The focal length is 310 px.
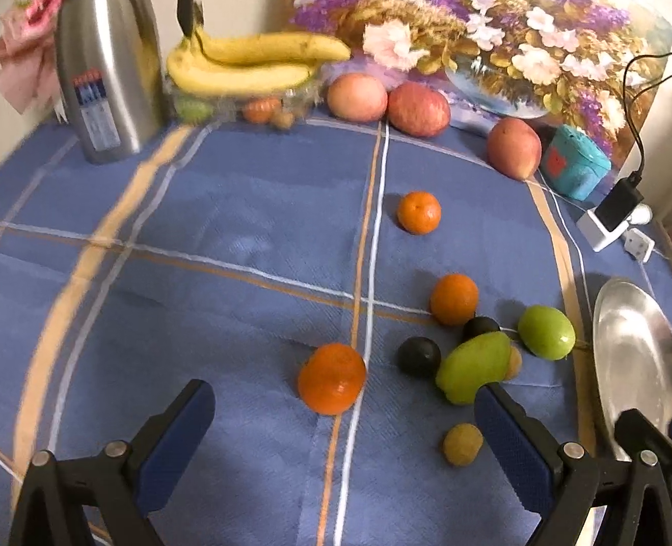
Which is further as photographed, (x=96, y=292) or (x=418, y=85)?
(x=418, y=85)

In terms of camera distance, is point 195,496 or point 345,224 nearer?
point 195,496

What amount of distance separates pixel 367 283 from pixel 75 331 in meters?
0.23

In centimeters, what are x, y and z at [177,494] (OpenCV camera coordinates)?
(-9.2, 12.6, 12.9)

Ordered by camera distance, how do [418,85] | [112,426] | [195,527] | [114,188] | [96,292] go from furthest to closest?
[418,85], [114,188], [96,292], [112,426], [195,527]

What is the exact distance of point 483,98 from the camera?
1.157 ft

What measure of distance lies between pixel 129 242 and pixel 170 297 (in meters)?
0.07

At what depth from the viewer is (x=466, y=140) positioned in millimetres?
376

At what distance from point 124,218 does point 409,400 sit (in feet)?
0.90

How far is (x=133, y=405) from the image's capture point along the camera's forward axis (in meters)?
0.15

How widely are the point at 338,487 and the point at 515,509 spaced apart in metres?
0.13

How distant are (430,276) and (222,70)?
0.31 metres

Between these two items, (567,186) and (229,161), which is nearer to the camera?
(229,161)

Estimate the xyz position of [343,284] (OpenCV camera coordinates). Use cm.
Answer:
(0.5, 0.9, 22.2)

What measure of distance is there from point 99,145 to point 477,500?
0.47 metres

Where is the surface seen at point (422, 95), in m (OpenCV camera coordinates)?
(0.100, -0.210, 0.316)

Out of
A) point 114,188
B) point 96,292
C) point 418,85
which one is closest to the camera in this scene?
point 96,292

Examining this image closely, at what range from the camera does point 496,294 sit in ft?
0.77

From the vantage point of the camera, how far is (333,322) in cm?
20.5

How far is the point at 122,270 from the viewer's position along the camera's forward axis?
8.05 inches

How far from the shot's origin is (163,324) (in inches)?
7.37

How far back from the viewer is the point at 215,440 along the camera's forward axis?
153 millimetres

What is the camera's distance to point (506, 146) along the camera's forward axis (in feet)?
1.02
